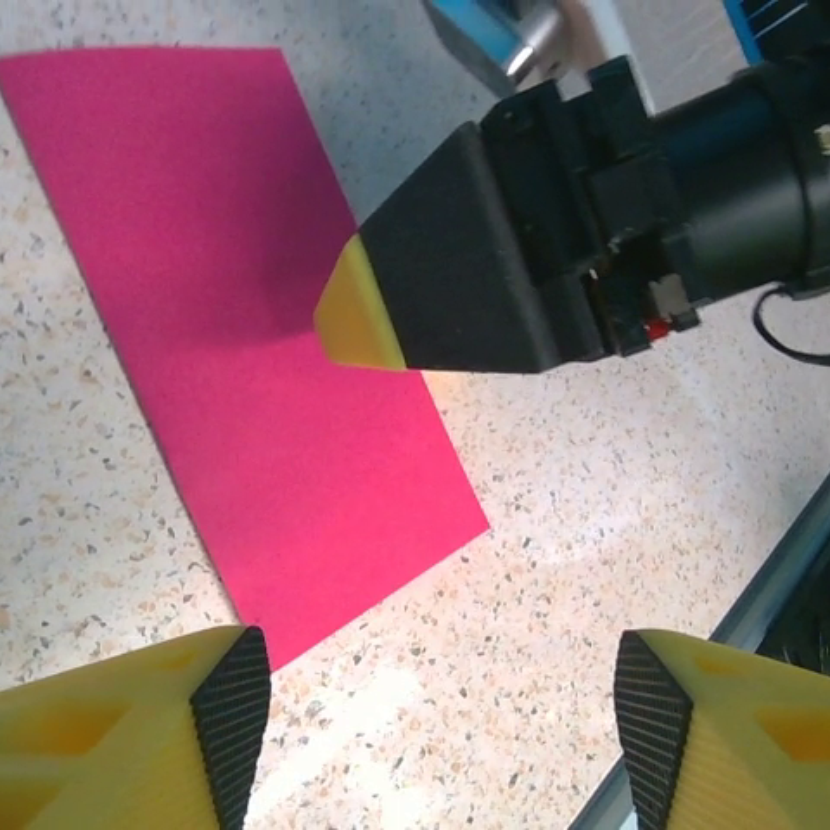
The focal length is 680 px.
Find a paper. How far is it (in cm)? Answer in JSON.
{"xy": [180, 163], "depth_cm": 21.9}
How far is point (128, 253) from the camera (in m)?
0.20
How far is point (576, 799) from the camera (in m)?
0.26
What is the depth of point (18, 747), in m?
0.06
